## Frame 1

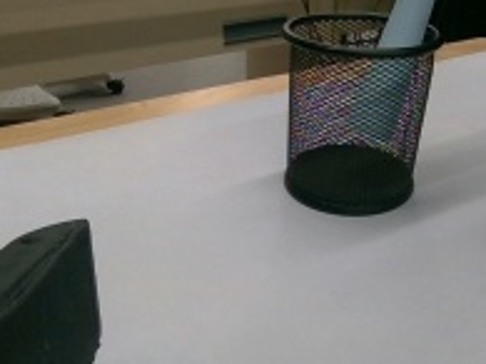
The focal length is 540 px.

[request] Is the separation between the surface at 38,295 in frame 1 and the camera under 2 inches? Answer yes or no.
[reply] No.
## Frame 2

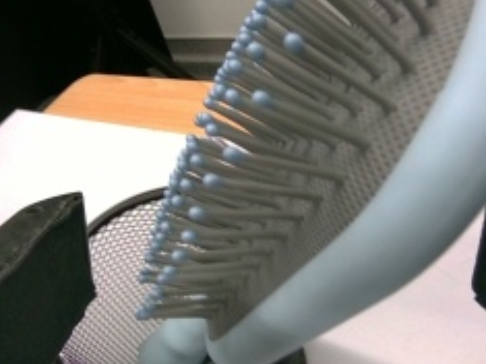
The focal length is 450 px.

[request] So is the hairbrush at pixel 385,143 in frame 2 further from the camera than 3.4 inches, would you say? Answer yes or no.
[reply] No.
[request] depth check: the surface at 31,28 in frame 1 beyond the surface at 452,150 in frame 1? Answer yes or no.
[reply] Yes.
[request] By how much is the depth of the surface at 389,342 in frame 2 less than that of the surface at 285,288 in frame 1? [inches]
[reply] 1.8 inches.
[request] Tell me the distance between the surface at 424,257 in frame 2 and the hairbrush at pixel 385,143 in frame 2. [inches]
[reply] 0.7 inches.
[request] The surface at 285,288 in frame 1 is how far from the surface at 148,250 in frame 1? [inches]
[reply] 3.1 inches.
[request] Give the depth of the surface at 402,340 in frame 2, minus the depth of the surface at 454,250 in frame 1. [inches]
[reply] -2.6 inches.
